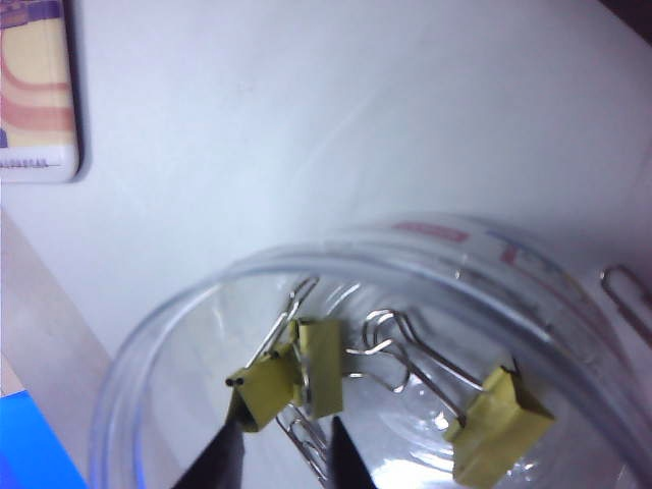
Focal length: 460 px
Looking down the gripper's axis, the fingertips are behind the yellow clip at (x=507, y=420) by 0.8 cm.
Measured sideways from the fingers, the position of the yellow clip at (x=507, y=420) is 4.9 cm right.
